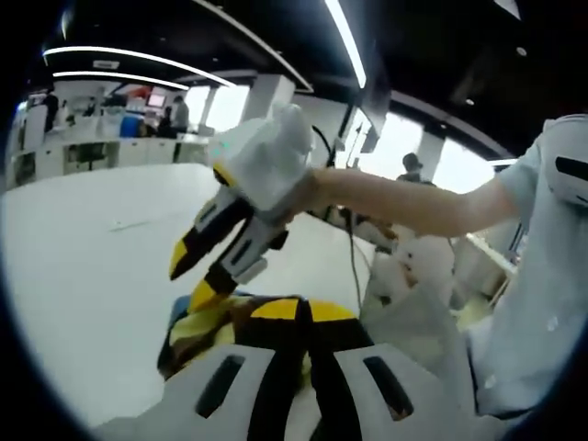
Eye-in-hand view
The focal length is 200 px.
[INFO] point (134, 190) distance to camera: 53 centimetres
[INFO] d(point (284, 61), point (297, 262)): 395 centimetres
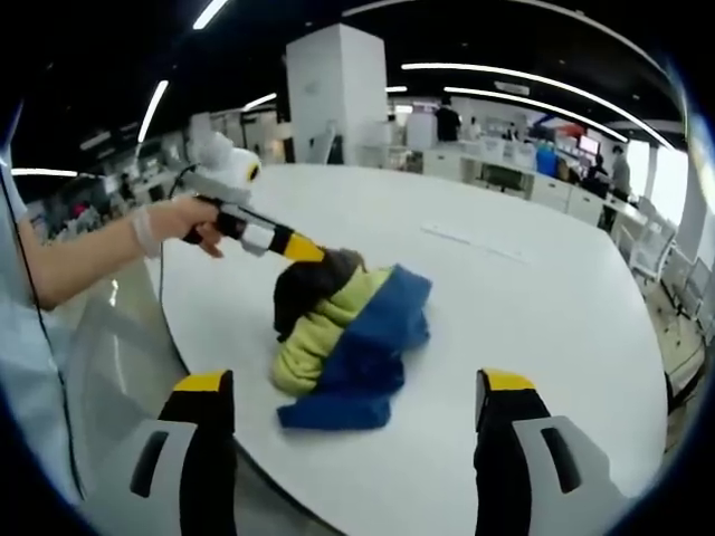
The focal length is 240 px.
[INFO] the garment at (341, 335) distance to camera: 24 centimetres
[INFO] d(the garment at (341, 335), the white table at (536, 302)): 36 centimetres
